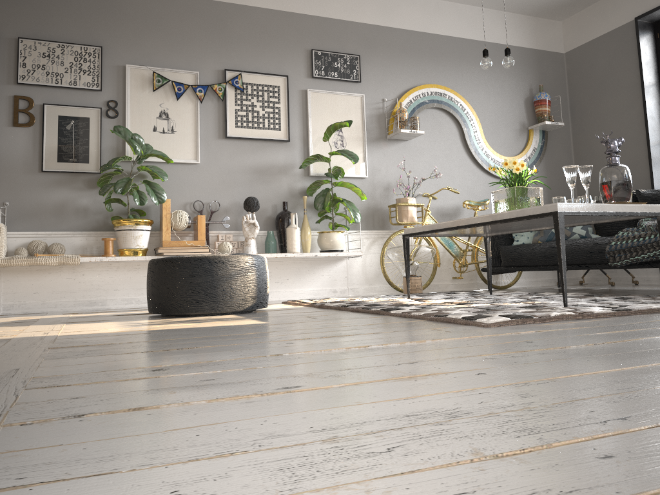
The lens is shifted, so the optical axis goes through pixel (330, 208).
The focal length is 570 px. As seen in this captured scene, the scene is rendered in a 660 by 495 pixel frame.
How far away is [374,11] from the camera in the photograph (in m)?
5.61

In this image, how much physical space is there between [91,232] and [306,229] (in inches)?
66.4

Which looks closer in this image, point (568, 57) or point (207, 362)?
point (207, 362)

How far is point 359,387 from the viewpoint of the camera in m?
1.07

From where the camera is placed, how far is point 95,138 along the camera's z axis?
14.6 feet

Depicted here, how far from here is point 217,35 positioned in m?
4.96

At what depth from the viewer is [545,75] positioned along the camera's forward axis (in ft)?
20.9

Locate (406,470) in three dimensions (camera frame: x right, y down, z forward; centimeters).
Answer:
(8, 28, 62)

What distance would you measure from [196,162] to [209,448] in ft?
13.7

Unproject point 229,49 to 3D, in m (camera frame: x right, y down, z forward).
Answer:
(-0.88, -1.39, 4.99)

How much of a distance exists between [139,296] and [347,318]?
2.40m

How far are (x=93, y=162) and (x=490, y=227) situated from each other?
3.02m

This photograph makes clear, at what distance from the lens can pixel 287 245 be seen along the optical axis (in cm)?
472

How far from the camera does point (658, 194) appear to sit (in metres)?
4.22

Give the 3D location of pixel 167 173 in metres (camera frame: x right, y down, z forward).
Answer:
(-1.33, -0.28, 4.66)

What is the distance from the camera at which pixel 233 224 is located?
15.8 ft

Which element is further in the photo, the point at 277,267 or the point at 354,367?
the point at 277,267

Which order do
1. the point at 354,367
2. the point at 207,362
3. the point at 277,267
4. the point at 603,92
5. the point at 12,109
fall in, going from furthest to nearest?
the point at 603,92 > the point at 277,267 > the point at 12,109 > the point at 207,362 > the point at 354,367

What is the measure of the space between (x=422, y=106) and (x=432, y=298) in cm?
245

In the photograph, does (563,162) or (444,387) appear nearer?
(444,387)

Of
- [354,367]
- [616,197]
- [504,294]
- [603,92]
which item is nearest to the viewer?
[354,367]

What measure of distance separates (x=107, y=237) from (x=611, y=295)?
11.9 feet

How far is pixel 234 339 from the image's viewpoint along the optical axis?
76.3 inches
